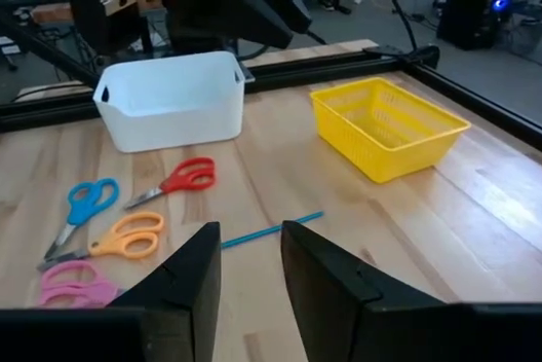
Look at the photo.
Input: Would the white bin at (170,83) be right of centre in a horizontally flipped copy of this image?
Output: Yes
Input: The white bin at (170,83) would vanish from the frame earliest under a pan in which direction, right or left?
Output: Right
